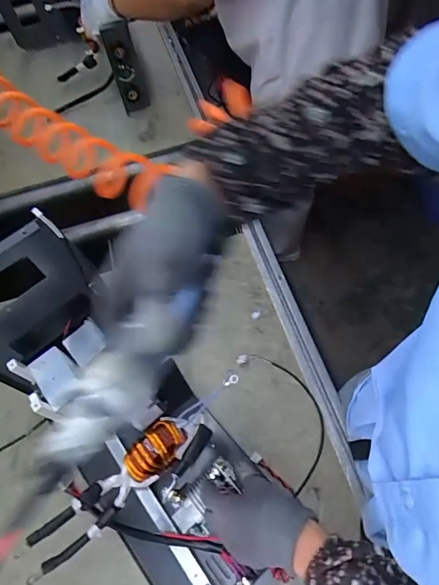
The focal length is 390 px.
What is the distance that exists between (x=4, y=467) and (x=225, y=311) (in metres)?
0.43

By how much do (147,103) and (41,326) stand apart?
68.8cm

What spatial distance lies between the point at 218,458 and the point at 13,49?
1.25 metres

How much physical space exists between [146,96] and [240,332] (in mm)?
682

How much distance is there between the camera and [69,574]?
51.4cm

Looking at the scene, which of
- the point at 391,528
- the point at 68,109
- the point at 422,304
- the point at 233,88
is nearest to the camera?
the point at 391,528

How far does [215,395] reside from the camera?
2.021 ft

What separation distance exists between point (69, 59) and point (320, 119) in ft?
3.44

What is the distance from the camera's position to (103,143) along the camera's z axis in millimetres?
451

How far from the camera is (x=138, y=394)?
8.78 inches

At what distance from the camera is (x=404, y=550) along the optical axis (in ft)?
0.88

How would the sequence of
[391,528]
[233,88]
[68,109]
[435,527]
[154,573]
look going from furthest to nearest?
[68,109] > [154,573] > [233,88] > [391,528] > [435,527]

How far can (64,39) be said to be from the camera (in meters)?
1.12

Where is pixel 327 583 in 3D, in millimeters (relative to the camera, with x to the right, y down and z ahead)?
(95, 256, 341)

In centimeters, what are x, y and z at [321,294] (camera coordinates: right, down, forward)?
(37.6, 0.9, 143.4)

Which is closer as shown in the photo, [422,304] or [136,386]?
[136,386]

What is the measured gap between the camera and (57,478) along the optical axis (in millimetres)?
203

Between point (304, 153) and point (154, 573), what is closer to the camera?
point (304, 153)

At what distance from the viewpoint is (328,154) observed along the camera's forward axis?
0.31 metres

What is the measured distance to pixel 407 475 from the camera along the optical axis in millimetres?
270

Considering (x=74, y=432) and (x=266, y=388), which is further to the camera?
(x=266, y=388)

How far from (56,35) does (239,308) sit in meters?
1.01

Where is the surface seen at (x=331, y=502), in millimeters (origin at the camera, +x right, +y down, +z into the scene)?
(156, 293, 539)
